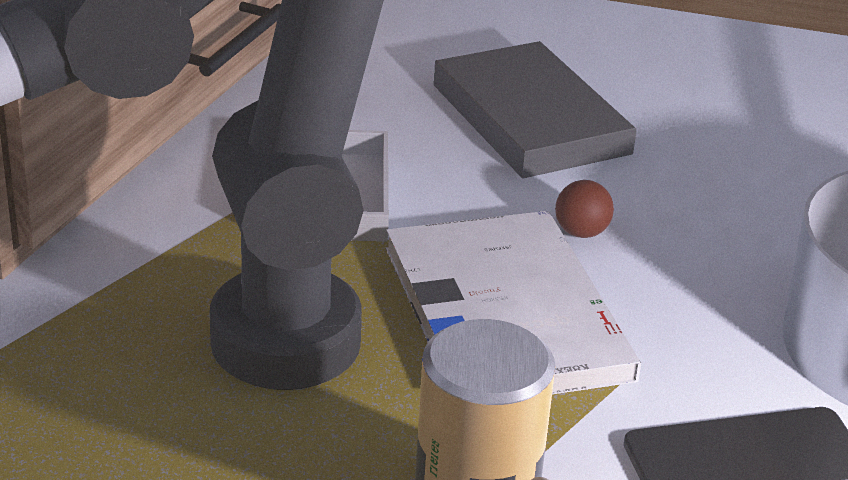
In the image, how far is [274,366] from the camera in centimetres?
102.3

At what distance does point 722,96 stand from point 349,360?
0.496 m

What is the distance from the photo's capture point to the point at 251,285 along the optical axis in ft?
3.354

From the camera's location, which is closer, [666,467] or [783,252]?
[666,467]

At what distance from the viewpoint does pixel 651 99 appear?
4.519 feet

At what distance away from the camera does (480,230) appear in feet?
3.837

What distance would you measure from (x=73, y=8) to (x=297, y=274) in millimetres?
212

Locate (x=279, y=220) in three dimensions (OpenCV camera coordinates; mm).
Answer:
(-86, -12, 967)

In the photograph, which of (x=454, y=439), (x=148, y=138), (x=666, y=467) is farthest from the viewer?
(x=148, y=138)

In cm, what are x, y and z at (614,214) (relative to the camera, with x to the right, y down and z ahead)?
(14.4, -1.9, 122.8)

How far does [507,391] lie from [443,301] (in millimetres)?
226

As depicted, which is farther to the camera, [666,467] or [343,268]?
[343,268]

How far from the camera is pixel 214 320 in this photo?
104.2 centimetres

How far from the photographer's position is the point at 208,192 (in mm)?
1225

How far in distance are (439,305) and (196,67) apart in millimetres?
314

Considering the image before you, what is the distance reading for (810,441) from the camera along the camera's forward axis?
1011mm

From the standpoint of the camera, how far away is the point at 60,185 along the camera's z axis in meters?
1.134
